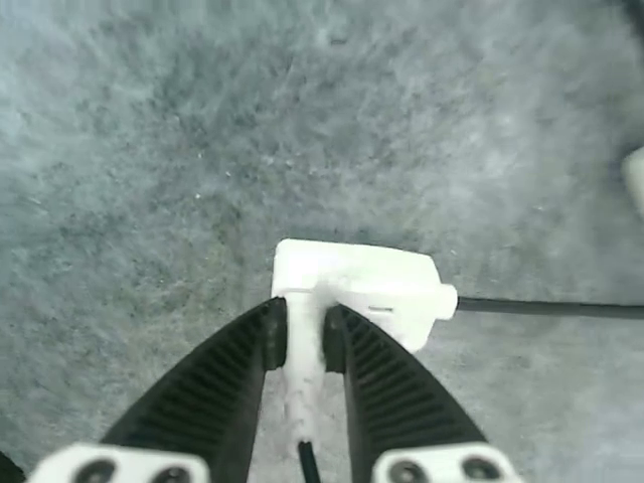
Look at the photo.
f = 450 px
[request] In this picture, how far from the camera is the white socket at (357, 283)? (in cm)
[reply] 13.3
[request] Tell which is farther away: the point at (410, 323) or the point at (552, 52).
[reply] point at (410, 323)
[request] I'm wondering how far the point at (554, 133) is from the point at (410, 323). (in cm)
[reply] 6.7
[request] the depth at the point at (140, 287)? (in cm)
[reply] 15.8
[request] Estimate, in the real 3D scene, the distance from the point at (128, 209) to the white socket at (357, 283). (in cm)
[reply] 7.5
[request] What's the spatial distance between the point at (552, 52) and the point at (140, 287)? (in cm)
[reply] 14.4
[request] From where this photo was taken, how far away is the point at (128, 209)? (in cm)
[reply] 14.3
